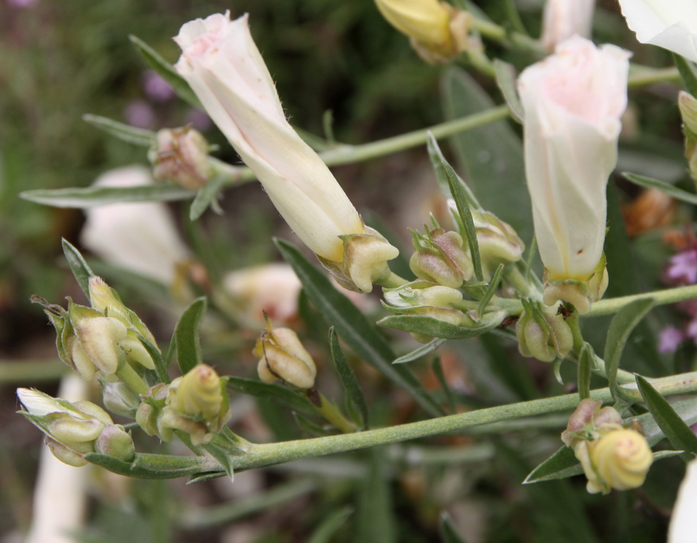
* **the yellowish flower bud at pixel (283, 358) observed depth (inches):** 4.3
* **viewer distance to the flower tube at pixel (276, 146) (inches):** 3.8
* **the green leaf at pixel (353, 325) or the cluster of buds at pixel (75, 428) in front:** cluster of buds
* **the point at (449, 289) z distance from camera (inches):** 3.9
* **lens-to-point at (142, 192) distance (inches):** 5.4
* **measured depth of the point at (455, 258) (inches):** 3.9
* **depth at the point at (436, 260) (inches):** 3.9
